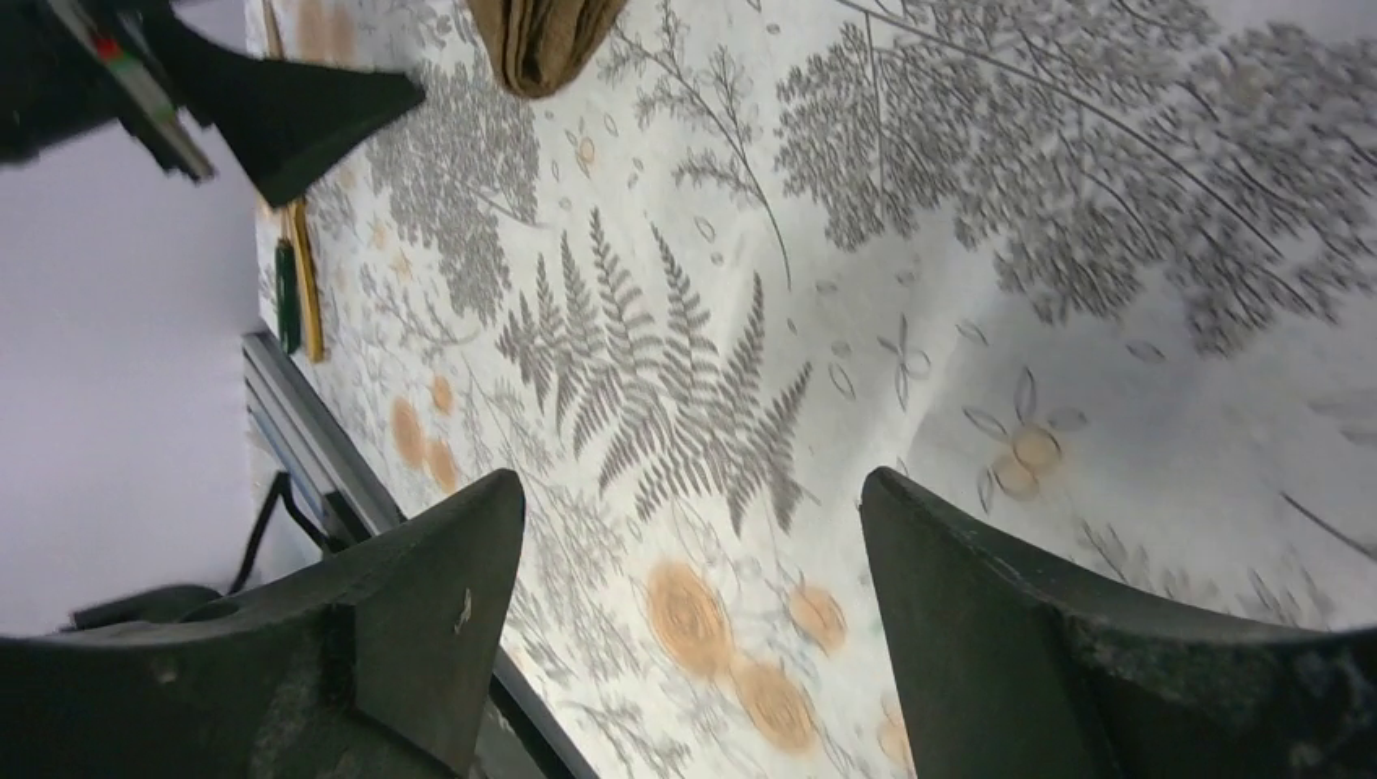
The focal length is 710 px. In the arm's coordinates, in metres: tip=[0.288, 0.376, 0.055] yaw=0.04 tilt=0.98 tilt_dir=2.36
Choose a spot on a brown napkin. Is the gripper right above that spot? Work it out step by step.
Brown napkin: pixel (543, 33)
Going straight down, the gripper lands at: (826, 438)
Gap right in the image ≈ -0.095 m
Gap up in the image ≈ 0.113 m
Image right, in the arm's axes = (cos(yaw), sin(yaw)) = (cos(0.04), sin(0.04)) = (0.999, 0.040)
Image up, in the arm's axes = (-sin(yaw), cos(yaw)) = (-0.040, 0.999)
Move = gap right · image right + gap up · image up = -0.095 · (0.999, 0.040) + 0.113 · (-0.040, 0.999) = (-0.099, 0.109) m
Target = tip + move = (0.288, 0.376) + (-0.099, 0.109) = (0.189, 0.485) m
Distance to move = √((-0.099)² + 0.109²) = 0.147 m
Lined up (within 0.02 m)? 0.147 ≥ 0.02, so no
